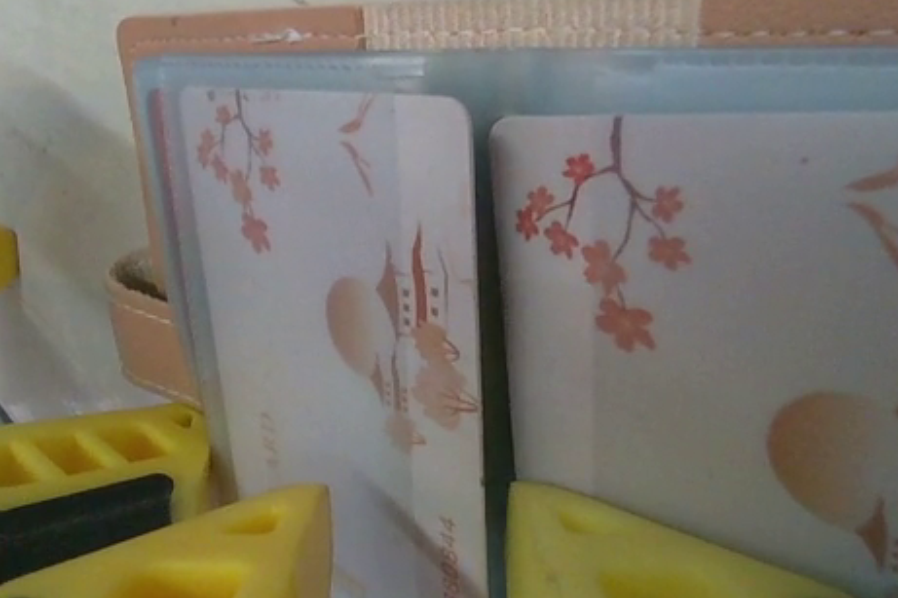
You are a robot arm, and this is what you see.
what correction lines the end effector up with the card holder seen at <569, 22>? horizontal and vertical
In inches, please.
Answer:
0.6 inches to the right; 2.3 inches up
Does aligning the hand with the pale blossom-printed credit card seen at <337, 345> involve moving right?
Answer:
no
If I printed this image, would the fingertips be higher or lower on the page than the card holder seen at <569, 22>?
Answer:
lower
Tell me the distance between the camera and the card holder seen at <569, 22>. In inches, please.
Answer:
3.2 inches
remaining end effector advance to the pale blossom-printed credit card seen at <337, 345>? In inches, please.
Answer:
0.6 inches
